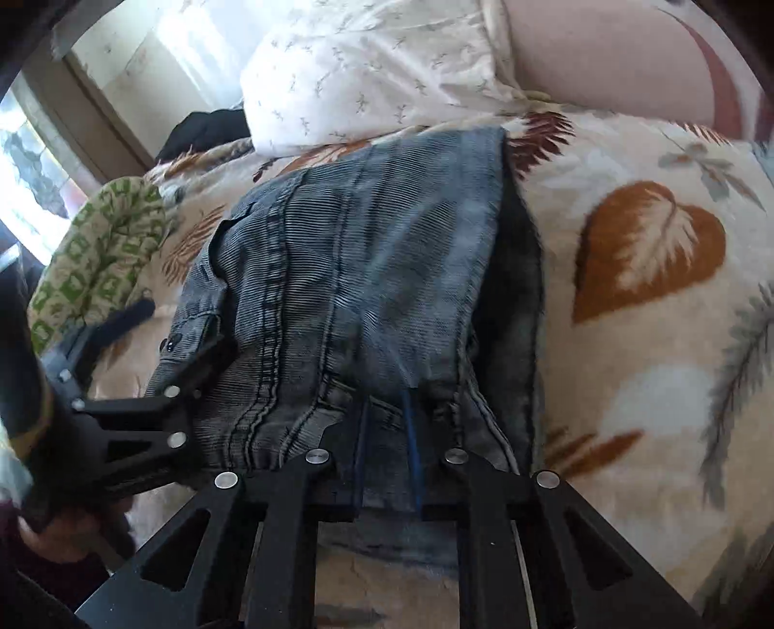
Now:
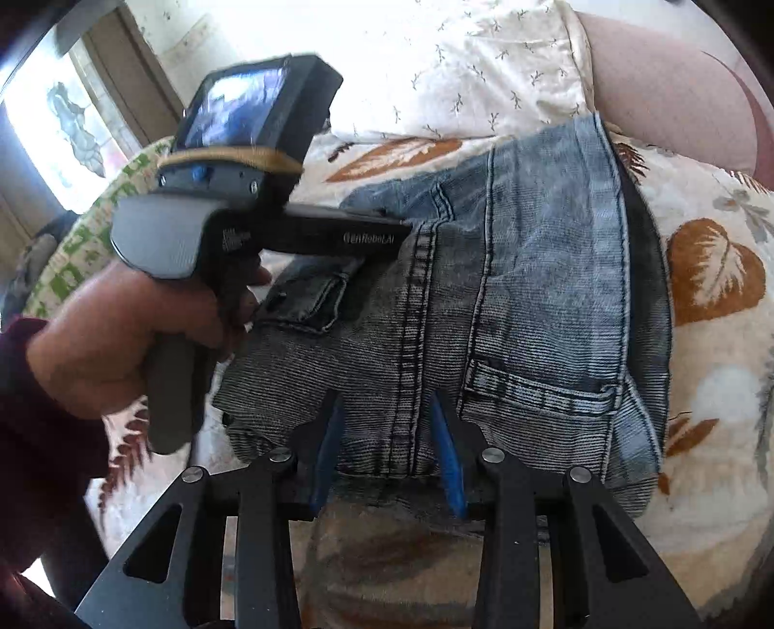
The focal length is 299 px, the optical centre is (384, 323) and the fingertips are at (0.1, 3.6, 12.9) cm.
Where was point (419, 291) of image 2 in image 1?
[272, 314]
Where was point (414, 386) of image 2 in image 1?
[270, 396]
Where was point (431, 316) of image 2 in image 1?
[286, 335]
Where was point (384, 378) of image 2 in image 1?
[246, 389]
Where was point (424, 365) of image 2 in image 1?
[280, 378]
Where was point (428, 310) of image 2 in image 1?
[283, 330]
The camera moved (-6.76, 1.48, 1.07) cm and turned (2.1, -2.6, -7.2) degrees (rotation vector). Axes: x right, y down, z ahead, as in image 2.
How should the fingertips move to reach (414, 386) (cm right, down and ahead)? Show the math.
Match in image 1: (270, 396)
Lens distortion: too large to triangulate
Depth by eye: about 11.8 cm
Right of the camera = (x - centre x) * depth / focal length = (414 - 384) * 11.8 / 299 = 1.2 cm
Down from the camera = (y - centre y) * depth / focal length = (386 - 323) * 11.8 / 299 = 2.5 cm
From the fingertips = (right, down, depth) - fingertips = (1.2, 2.5, 11.8) - (0.1, 3.6, 12.9) = (1.1, -1.1, -1.1) cm
Between the fingers? maybe
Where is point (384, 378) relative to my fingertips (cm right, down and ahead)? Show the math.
Match in image 1: (246, 389)
Lens distortion: too large to triangulate
Depth by eye: about 12.0 cm
Right of the camera = (x - centre x) * depth / focal length = (384 - 384) * 12.0 / 299 = 0.0 cm
Down from the camera = (y - centre y) * depth / focal length = (378 - 323) * 12.0 / 299 = 2.2 cm
From the fingertips = (right, down, depth) - fingertips = (0.0, 2.2, 12.0) - (0.1, 3.6, 12.9) = (-0.1, -1.4, -0.9) cm
Between the fingers? maybe
